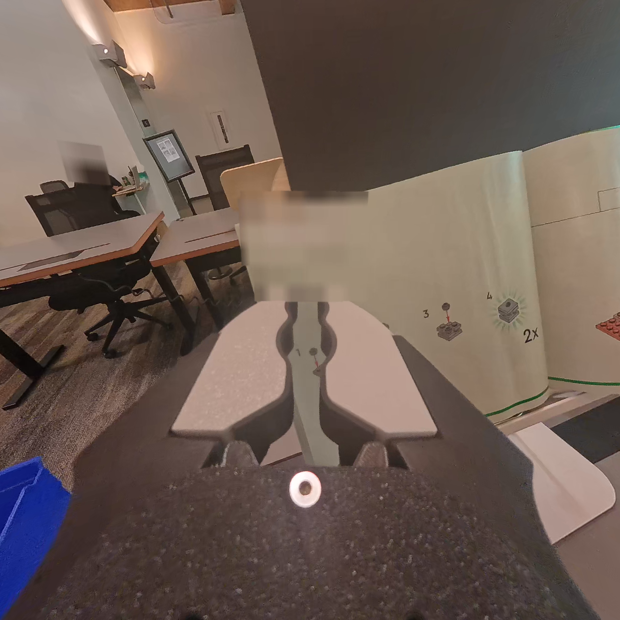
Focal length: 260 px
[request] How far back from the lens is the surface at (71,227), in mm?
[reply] ~1881 millimetres
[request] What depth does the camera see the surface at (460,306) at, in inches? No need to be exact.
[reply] ~7 inches
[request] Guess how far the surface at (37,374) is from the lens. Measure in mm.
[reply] ~1743 millimetres
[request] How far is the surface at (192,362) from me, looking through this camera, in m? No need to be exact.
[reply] ~0.08 metres
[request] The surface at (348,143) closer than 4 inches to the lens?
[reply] No
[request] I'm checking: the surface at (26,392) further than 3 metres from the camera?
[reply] No
